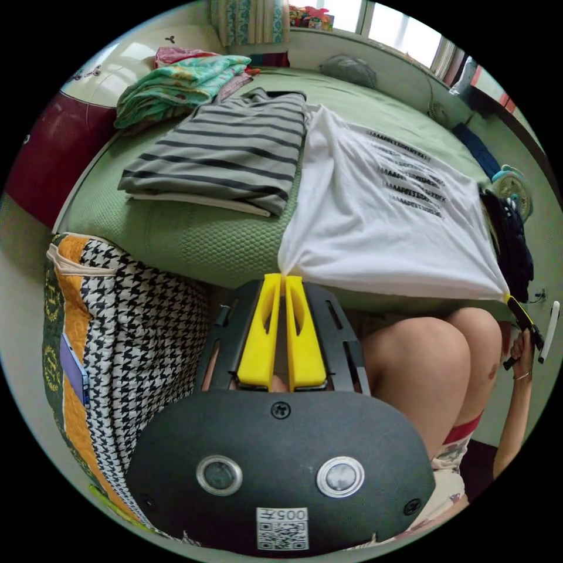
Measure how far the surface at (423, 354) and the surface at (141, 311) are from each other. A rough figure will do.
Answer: 0.56 m.
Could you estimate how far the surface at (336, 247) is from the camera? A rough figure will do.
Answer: 0.26 m.
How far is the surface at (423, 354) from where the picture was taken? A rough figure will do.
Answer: 0.18 m.
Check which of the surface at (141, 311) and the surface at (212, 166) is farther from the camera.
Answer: The surface at (141, 311).
